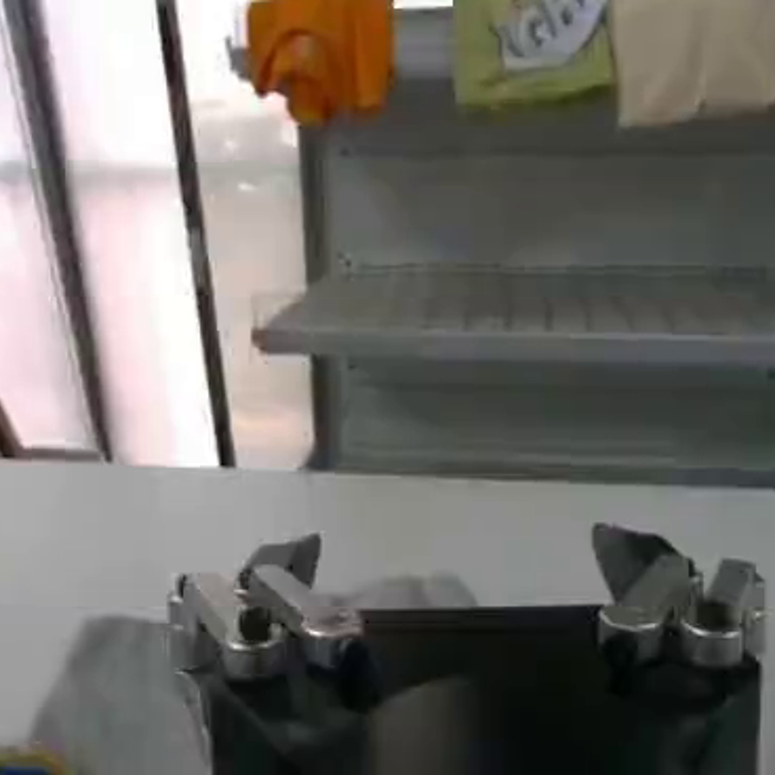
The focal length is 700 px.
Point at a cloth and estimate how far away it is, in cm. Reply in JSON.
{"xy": [531, 45], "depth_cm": 82.4}
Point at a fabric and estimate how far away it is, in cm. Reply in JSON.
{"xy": [696, 47], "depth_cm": 80.6}
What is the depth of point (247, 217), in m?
1.548
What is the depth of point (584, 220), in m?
1.252
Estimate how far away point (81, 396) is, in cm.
179.7
